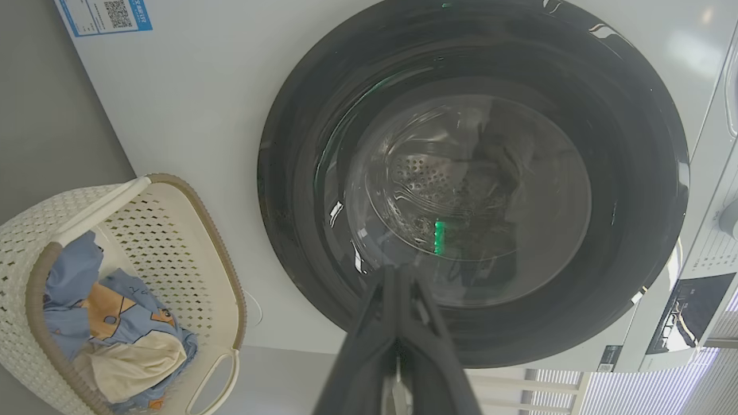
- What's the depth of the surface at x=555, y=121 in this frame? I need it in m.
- The camera is 0.373 m from the surface at x=555, y=121.
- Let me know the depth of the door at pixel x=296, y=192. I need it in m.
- 0.452 m from the camera.
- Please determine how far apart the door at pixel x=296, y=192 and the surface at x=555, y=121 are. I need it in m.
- Around 0.282 m.
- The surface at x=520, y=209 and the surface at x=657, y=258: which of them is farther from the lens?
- The surface at x=520, y=209 is the farther one.
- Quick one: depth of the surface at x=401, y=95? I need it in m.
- 0.393 m, roughly.
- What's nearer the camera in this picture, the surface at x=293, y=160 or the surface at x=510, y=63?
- The surface at x=510, y=63 sits closer.
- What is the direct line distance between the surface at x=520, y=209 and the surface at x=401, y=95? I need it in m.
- Just about 0.205 m.
